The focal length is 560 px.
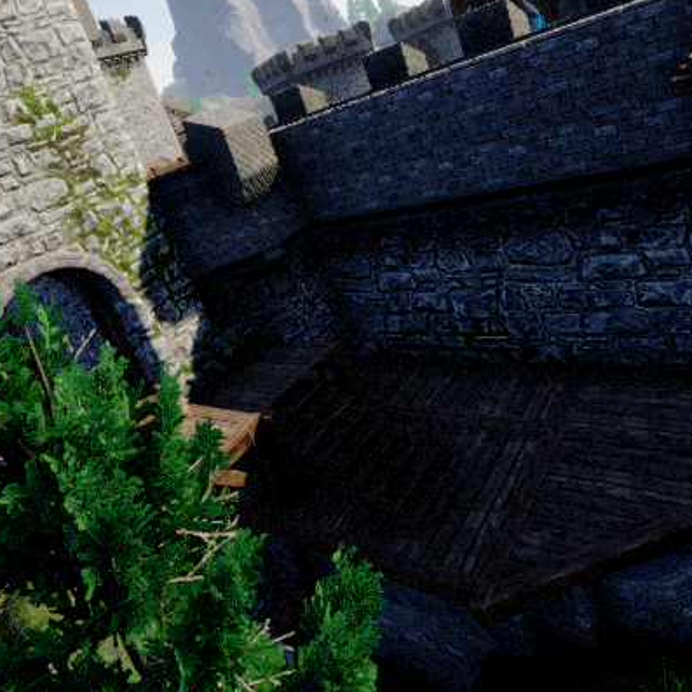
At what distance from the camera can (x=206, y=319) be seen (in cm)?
1374

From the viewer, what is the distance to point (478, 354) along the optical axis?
47.7 feet

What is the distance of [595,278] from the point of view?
1188cm

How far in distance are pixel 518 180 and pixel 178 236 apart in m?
7.67

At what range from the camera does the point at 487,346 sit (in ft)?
46.7

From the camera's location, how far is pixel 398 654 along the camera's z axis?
12.5 meters

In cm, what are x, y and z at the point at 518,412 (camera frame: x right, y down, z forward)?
(352, 126, 1242)

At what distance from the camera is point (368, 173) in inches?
500

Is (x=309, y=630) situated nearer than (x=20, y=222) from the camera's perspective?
Yes

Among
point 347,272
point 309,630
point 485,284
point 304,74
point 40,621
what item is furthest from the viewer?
point 304,74

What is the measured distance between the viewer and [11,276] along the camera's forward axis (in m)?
9.78

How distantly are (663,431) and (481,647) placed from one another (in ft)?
16.0

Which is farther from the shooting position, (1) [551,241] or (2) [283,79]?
(2) [283,79]

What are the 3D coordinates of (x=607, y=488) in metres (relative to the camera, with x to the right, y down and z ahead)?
(4.18, 2.21, 10.06)

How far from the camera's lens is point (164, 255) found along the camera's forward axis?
12.5 m

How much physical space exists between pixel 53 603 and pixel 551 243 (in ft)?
36.2

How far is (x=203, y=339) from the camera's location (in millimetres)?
13522

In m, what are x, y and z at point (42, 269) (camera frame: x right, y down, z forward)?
(-5.94, -1.51, 10.23)

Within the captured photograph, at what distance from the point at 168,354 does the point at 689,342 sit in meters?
10.6

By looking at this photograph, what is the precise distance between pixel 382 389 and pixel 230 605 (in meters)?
11.9

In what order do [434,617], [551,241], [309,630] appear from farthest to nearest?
1. [551,241]
2. [434,617]
3. [309,630]

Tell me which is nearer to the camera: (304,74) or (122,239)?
(122,239)

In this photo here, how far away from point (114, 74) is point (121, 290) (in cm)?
4214
